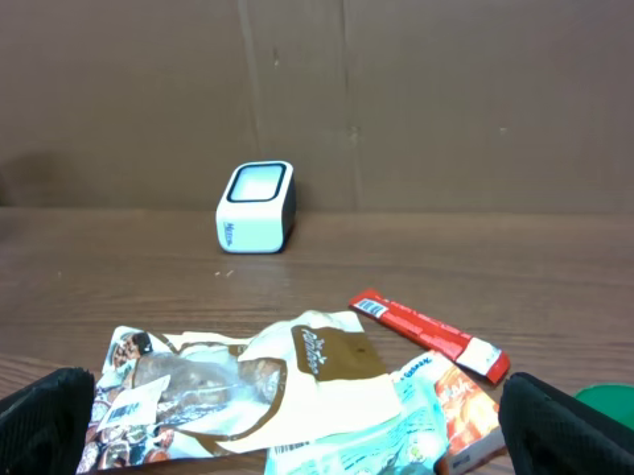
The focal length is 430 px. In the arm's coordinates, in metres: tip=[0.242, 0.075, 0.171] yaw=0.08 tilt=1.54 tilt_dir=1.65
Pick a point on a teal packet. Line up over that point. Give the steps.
Teal packet: at (399, 447)
Going straight down, the gripper lands: below the picture
Error right in the picture ~ 0.039 m
Error up in the picture ~ 0.092 m
Picture right, in the arm's axes = (cos(yaw), sin(yaw)) = (cos(0.08), sin(0.08)) = (0.997, 0.080)
Picture up, in the arm's axes = (-sin(yaw), cos(yaw)) = (-0.080, 0.997)
Move = error right * picture right + error up * picture up = 0.039 * (0.997, 0.080) + 0.092 * (-0.080, 0.997) = (0.032, 0.095) m
Goal = tip + move = (0.242, 0.075) + (0.032, 0.095) = (0.274, 0.170) m
Distance to move = sqrt(0.032**2 + 0.095**2) = 0.100 m
Already lined up (within 0.02 m)? 0.100 >= 0.02, so no
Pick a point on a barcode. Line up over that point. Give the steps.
Barcode: at (367, 305)
Going straight down, the gripper lands: below the picture
Error right in the picture ~ 0.046 m
Error up in the picture ~ 0.278 m
Picture right, in the arm's axes = (cos(yaw), sin(yaw)) = (cos(0.08), sin(0.08)) = (0.997, 0.080)
Picture up, in the arm's axes = (-sin(yaw), cos(yaw)) = (-0.080, 0.997)
Move = error right * picture right + error up * picture up = 0.046 * (0.997, 0.080) + 0.278 * (-0.080, 0.997) = (0.024, 0.281) m
Goal = tip + move = (0.242, 0.075) + (0.024, 0.281) = (0.266, 0.356) m
Distance to move = sqrt(0.024**2 + 0.281**2) = 0.282 m
Already lined up (within 0.02 m)? 0.282 >= 0.02, so no
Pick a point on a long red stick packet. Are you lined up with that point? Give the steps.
Long red stick packet: at (469, 351)
Going straight down, the gripper lands: below the picture
Error right in the picture ~ 0.116 m
Error up in the picture ~ 0.195 m
Picture right, in the arm's axes = (cos(yaw), sin(yaw)) = (cos(0.08), sin(0.08)) = (0.997, 0.080)
Picture up, in the arm's axes = (-sin(yaw), cos(yaw)) = (-0.080, 0.997)
Move = error right * picture right + error up * picture up = 0.116 * (0.997, 0.080) + 0.195 * (-0.080, 0.997) = (0.100, 0.204) m
Goal = tip + move = (0.242, 0.075) + (0.100, 0.204) = (0.342, 0.279) m
Distance to move = sqrt(0.100**2 + 0.204**2) = 0.227 m
Lined up (within 0.02 m)? 0.227 >= 0.02, so no
